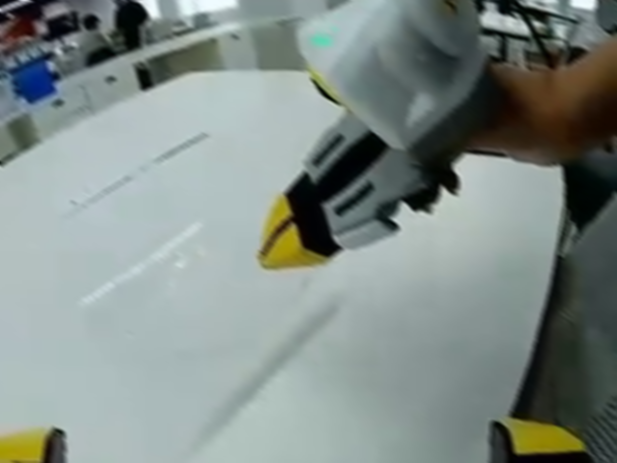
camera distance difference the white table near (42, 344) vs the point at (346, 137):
5.5 centimeters.
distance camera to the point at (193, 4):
515.1 centimeters.
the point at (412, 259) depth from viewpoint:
33.9 centimeters.
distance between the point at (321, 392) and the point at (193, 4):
638.9 centimeters.
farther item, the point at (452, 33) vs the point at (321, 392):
The point at (321, 392).
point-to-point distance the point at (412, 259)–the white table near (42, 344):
35.2 centimeters.
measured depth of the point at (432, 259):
33.5 centimeters.
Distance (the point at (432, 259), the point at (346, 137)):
15.7 centimeters.
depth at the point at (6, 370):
26.1 centimeters.
